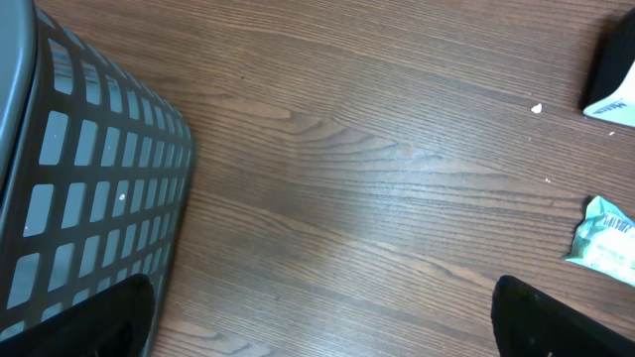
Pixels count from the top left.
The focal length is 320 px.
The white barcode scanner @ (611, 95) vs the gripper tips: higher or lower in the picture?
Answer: higher
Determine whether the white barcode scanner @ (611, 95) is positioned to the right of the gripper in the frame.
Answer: yes
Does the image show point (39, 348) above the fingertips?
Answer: no
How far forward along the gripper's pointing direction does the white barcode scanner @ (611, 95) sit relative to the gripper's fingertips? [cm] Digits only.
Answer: 25.7
